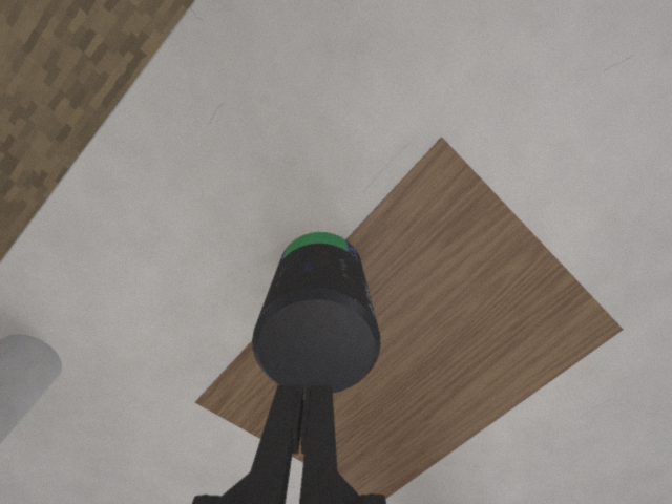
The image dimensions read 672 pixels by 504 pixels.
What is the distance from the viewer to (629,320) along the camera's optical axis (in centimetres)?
30.6

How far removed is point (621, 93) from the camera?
231 millimetres

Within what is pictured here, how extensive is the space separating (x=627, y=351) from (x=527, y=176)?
0.758ft

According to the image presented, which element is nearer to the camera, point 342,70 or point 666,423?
point 342,70

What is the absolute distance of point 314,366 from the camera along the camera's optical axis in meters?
0.177

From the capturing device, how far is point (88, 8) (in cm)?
94.5

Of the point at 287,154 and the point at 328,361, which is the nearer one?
the point at 328,361

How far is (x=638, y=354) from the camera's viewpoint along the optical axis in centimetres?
32.1

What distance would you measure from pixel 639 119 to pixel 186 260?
15.19 inches

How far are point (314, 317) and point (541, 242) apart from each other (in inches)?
8.84

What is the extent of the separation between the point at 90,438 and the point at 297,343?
34.8cm

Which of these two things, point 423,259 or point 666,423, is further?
point 666,423

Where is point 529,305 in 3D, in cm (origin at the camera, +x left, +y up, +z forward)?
(-18.6, -5.1, 29.4)

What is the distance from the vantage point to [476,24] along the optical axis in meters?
0.213

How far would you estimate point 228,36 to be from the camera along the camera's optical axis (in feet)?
0.694

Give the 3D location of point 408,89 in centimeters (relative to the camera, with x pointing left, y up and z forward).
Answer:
(-5.4, 12.0, 22.6)

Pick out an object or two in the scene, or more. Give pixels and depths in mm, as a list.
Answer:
- can [317, 317]: 165 mm

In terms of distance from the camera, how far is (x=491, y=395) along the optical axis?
1.098 feet
